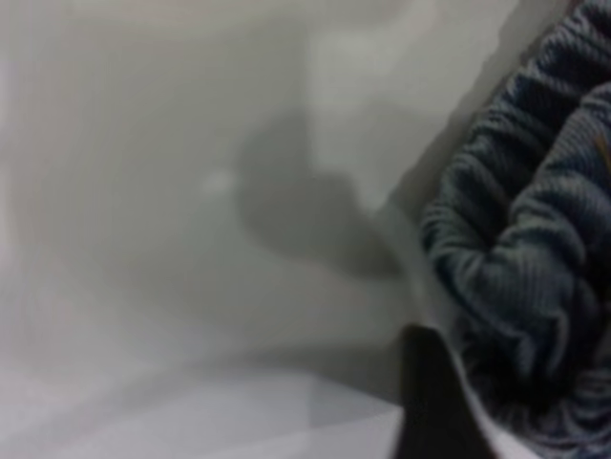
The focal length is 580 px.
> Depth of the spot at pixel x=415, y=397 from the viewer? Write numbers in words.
Ten centimetres.
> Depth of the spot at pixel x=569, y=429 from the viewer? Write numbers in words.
Twelve centimetres.
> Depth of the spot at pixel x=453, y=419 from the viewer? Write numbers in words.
Nine centimetres.
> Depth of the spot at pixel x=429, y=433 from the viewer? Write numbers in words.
Nine centimetres.
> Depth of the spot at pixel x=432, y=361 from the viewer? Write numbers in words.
Eleven centimetres.
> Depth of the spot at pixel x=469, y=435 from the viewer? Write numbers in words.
Nine centimetres.
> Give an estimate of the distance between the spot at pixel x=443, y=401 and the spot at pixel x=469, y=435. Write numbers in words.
One centimetre.
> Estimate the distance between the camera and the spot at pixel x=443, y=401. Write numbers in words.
Ten centimetres.
